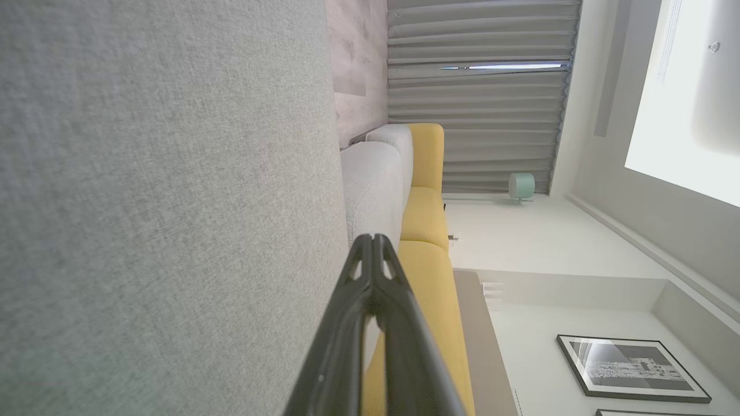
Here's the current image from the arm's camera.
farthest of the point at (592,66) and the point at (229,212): the point at (592,66)
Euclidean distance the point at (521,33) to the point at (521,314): 9.6 feet
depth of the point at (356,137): 6.4 feet
